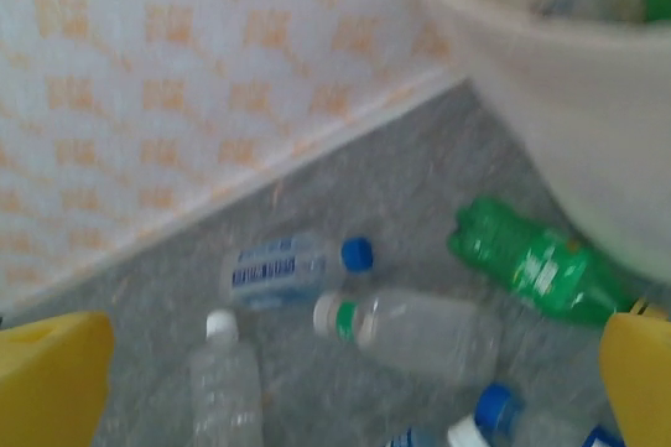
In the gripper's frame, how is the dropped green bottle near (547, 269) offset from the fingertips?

right 136 millimeters; down 152 millimeters; forward 206 millimeters

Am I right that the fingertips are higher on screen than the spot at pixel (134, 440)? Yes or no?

yes

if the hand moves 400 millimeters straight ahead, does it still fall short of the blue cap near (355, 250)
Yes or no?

no

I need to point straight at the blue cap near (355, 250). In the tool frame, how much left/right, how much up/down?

left 1 millimeter; down 207 millimeters

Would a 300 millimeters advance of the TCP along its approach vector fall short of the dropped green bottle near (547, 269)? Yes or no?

no

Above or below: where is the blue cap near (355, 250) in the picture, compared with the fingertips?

above

